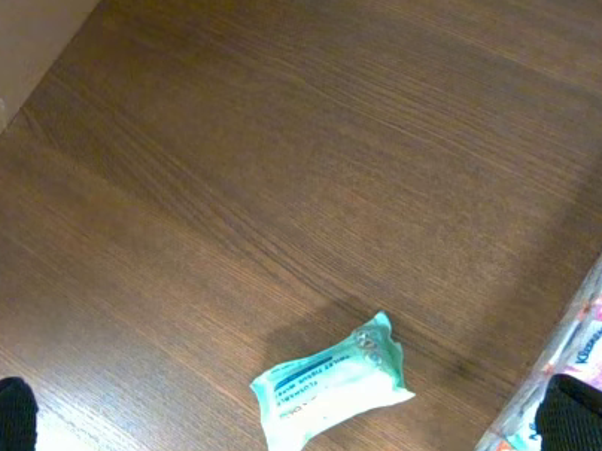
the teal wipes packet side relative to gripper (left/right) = right
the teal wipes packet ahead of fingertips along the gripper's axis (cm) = 19.0
